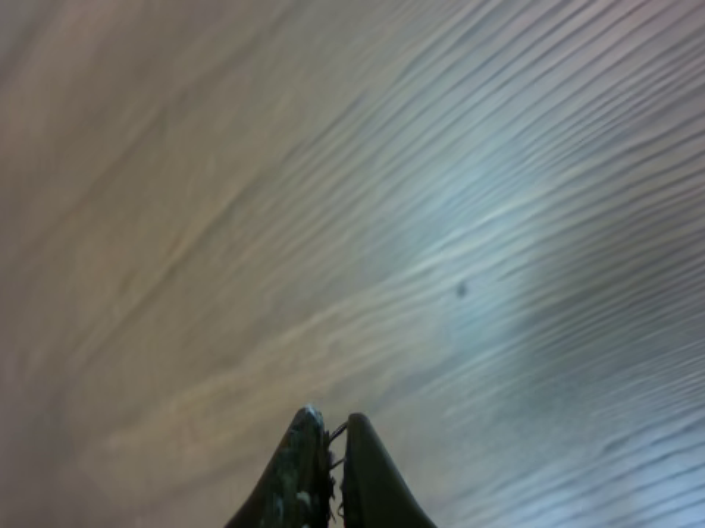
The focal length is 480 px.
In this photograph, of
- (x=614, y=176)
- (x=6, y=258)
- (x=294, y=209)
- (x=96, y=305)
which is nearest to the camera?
(x=614, y=176)

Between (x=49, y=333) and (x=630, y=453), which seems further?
(x=49, y=333)

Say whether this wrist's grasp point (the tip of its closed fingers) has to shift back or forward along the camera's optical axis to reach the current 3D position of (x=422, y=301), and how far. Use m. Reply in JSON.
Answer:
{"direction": "forward", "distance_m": 0.246}

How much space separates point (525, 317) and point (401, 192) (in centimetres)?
11.9

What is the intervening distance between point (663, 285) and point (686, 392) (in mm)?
67

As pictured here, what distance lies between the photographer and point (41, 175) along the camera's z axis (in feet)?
1.516

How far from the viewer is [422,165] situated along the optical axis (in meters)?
0.330

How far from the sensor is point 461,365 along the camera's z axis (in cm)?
33.6

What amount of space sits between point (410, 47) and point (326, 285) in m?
0.179

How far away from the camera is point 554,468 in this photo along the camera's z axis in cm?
32.1

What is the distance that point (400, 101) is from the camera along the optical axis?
0.331m

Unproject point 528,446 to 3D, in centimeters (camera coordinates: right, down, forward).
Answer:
(12.0, 12.5, 32.6)

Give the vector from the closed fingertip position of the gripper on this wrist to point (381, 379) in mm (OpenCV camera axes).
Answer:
(24, 52, 264)

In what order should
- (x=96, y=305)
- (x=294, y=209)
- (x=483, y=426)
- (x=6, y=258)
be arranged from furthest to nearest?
(x=6, y=258) > (x=96, y=305) > (x=294, y=209) > (x=483, y=426)

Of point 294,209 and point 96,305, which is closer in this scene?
point 294,209

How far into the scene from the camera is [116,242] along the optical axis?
43.6 cm

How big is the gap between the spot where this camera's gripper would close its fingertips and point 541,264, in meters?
0.251

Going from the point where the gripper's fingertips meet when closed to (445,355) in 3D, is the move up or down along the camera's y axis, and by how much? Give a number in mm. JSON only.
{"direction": "down", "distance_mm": 31}

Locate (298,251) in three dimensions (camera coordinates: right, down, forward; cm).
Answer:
(-4.2, -1.0, 37.1)

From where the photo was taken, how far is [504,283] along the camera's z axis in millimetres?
320

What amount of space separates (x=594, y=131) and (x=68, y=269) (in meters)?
0.469

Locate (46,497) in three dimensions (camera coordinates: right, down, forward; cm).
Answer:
(-33.6, 25.8, 51.3)

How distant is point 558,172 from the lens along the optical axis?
30.1 cm

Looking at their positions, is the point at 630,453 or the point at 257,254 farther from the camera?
the point at 257,254

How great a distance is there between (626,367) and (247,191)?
29.5cm

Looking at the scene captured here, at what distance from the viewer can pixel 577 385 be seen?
31.1 cm

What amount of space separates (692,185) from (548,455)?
0.628ft
